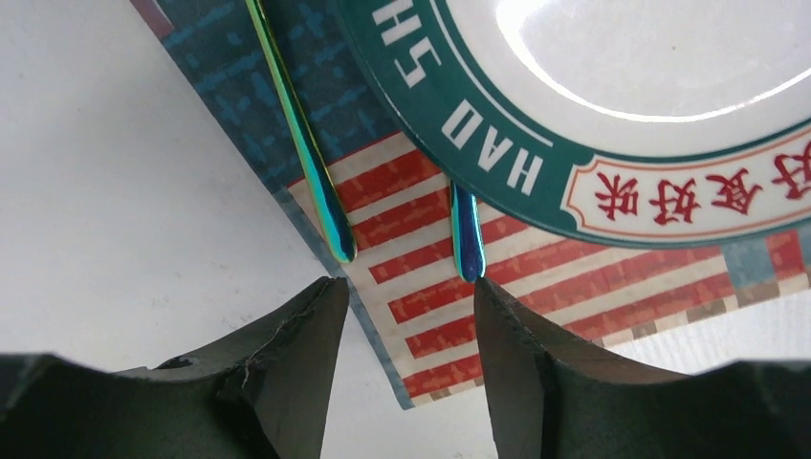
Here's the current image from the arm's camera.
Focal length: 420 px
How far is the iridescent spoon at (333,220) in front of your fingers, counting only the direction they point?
2.0 cm
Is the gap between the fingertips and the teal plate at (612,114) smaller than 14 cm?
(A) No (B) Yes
B
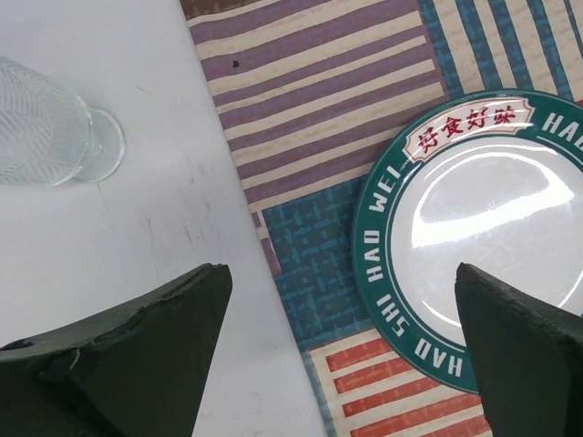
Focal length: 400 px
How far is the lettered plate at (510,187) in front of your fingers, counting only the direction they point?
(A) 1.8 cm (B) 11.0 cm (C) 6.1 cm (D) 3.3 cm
B
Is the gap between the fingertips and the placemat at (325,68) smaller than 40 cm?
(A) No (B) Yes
B
